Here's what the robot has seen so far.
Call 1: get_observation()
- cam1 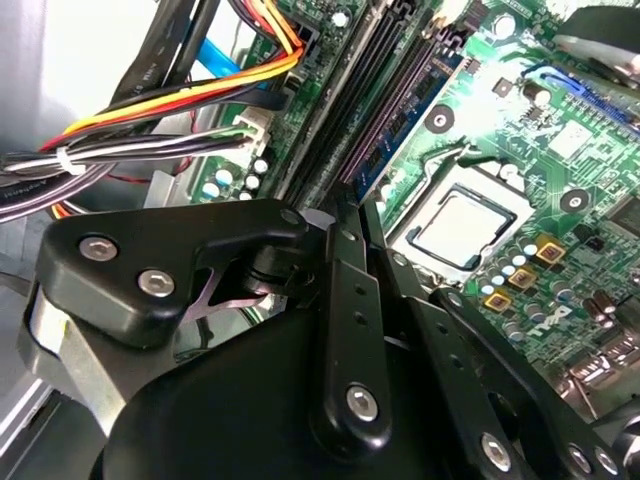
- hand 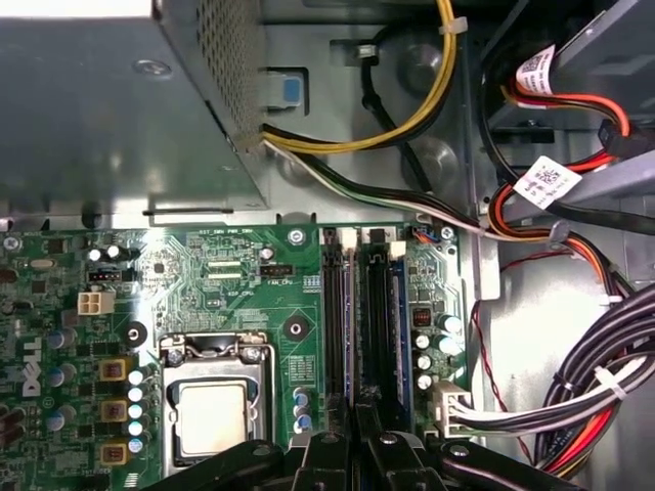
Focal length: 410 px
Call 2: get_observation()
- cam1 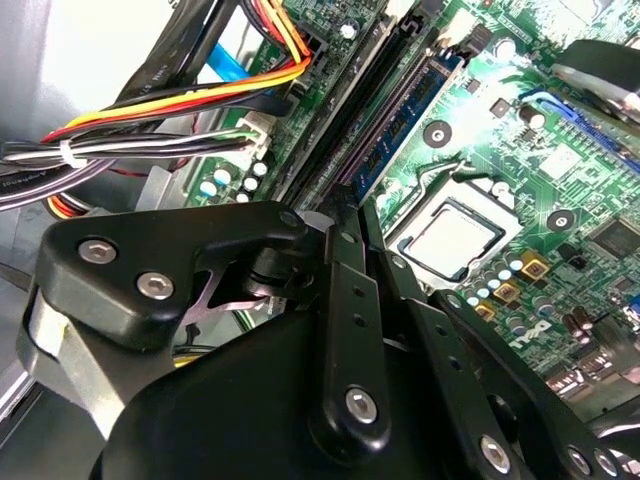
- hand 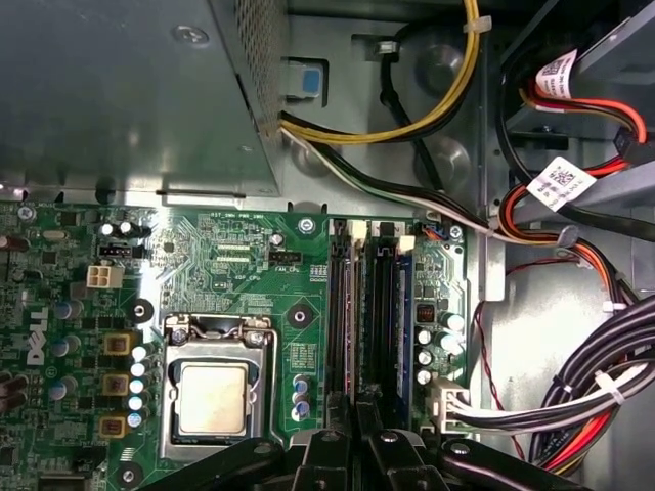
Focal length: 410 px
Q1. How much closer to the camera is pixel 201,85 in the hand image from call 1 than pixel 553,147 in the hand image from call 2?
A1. 132 mm

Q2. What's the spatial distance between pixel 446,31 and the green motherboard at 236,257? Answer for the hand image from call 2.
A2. 163 mm

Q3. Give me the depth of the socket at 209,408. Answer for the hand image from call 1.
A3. 180 mm

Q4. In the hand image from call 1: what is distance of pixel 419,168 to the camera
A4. 206 mm

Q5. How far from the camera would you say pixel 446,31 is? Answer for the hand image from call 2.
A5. 215 mm

